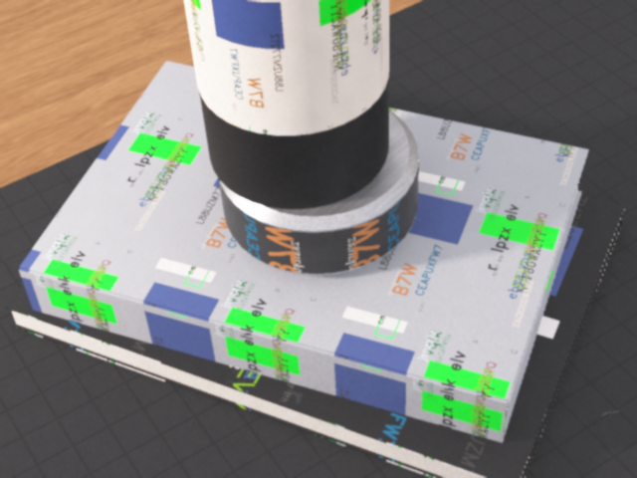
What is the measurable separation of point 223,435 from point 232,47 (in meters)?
0.167

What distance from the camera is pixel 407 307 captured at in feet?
1.581

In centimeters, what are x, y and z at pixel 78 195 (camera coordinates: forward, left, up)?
(53.5, 10.8, 2.0)

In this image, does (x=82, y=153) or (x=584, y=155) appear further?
(x=82, y=153)

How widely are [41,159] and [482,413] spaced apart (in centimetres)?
128.2

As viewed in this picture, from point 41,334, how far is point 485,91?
0.266 metres

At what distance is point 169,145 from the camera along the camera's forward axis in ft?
1.819

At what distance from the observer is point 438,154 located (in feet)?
1.778

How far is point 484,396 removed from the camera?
0.452 meters

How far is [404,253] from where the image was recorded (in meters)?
0.502

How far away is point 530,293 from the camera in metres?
0.484

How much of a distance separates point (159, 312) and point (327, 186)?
8.9 cm

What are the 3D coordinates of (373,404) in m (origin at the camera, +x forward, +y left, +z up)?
(0.483, -0.023, -0.068)

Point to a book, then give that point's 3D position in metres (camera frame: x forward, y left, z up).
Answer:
(320, 331), at (0.476, -0.001, -0.037)

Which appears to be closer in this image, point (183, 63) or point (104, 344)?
point (104, 344)

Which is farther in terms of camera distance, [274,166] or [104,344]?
[104,344]

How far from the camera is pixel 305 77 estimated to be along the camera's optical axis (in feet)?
1.391

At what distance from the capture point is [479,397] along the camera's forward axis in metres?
0.453
